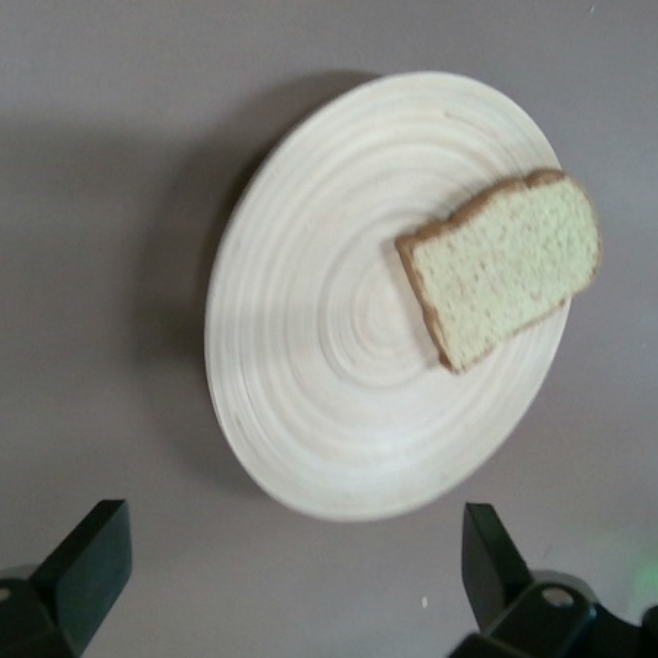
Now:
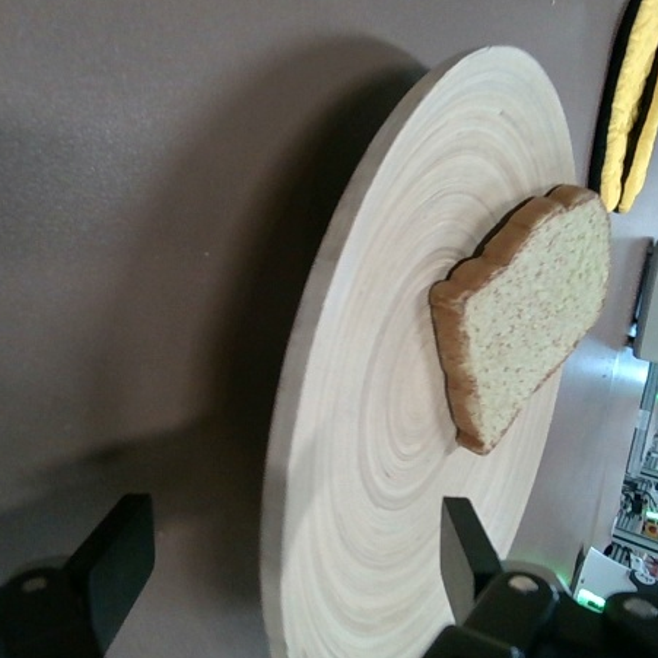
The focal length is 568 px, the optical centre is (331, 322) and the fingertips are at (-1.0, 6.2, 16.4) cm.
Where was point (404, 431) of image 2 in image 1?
[373, 336]
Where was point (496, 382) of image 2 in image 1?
[462, 317]
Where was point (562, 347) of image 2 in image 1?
[544, 302]
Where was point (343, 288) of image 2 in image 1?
[276, 221]
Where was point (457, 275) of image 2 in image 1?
[419, 230]
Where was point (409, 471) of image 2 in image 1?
[379, 367]
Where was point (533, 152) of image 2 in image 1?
[501, 142]
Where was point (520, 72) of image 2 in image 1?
[452, 88]
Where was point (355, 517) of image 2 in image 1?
[317, 379]
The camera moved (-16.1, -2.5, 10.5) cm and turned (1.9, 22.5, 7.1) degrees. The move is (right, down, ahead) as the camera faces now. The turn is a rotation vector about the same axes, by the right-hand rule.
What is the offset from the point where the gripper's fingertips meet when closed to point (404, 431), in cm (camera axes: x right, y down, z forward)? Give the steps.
In image 1: (373, 336)
Lens distortion: small
With the camera's turn undone = (373, 336) rotated by (-1.9, -22.5, -7.1) degrees = (147, 365)
Disparity in x = 147 - 404 = -257 px
Pixels from centre = 147 - 331 = -184 px
Depth = (focal length * move right - pixels from centre * move ahead) / disparity = (568 * (-16.1) - (-184) * 10.5) / (-257) = (-9144.8 - (-1932)) / (-257) = -7212.8 / (-257) = 28.1 cm
Right of the camera = (x - centre x) * depth / focal length = (404 - 331) * 28.1 / 568 = 3.6 cm
Down from the camera = (y - centre y) * depth / focal length = (431 - 322) * 28.1 / 568 = 5.4 cm
Offset = (right, down, depth) - fingertips = (3.6, 5.4, 28.1) - (-1.0, 6.2, 16.4) = (4.6, -0.8, 11.7) cm
Would closing now pinch that exact spot? no
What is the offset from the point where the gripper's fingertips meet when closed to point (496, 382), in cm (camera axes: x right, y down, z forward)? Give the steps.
In image 1: (462, 317)
Lens distortion: small
With the camera's turn undone = (462, 317) rotated by (-1.9, -22.5, -7.1) degrees = (236, 334)
Disparity in x = 236 - 496 = -260 px
Pixels from centre = 236 - 331 = -95 px
Depth = (focal length * move right - pixels from centre * move ahead) / disparity = (568 * (-16.1) - (-95) * 10.5) / (-260) = (-9144.8 - (-997.5)) / (-260) = -8147.3 / (-260) = 31.3 cm
Right of the camera = (x - centre x) * depth / focal length = (496 - 331) * 31.3 / 568 = 9.1 cm
Down from the camera = (y - centre y) * depth / focal length = (382 - 322) * 31.3 / 568 = 3.3 cm
Offset = (right, down, depth) - fingertips = (9.1, 3.3, 31.3) - (-1.0, 6.2, 16.4) = (10.1, -2.9, 14.9) cm
Would closing now pinch that exact spot? no
